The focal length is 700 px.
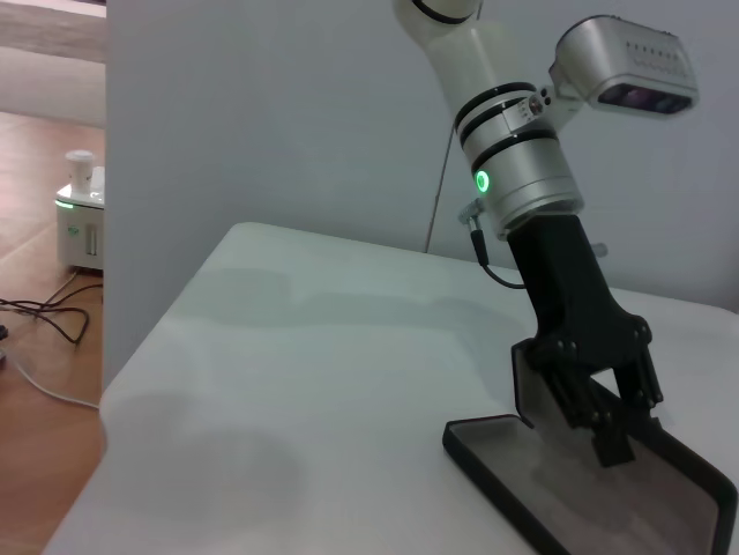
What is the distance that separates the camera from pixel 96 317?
6.501 ft

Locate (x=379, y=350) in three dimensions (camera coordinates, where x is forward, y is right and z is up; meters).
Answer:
(0.576, 0.002, -0.059)

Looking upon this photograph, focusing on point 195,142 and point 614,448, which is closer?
point 614,448

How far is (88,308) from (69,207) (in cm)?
31.4

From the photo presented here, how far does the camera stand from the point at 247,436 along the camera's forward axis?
44.2 cm

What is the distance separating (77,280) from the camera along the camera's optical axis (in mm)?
2142

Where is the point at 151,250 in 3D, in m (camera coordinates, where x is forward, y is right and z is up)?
(0.811, -0.260, 0.034)

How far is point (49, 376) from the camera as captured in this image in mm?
1703

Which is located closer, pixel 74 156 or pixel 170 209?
pixel 170 209

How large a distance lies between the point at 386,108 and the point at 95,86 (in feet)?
11.470

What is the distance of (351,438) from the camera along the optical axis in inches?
18.21

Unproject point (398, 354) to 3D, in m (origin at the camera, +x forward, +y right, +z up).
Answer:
(0.577, 0.018, -0.062)

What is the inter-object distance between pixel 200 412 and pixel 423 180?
0.408 m

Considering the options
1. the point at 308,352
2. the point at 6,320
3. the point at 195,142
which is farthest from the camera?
the point at 6,320

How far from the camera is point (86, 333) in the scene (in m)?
1.901

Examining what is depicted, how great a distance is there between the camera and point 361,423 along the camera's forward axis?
480 mm

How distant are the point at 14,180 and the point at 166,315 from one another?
2.503 m

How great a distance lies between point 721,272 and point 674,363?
215 mm

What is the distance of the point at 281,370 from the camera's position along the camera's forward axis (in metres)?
0.518

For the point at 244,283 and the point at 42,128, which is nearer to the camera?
the point at 244,283

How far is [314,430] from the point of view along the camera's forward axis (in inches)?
18.18

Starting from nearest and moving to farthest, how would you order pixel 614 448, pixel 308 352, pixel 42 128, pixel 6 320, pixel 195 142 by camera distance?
pixel 614 448 < pixel 308 352 < pixel 195 142 < pixel 6 320 < pixel 42 128

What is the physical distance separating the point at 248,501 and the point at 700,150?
0.622 m
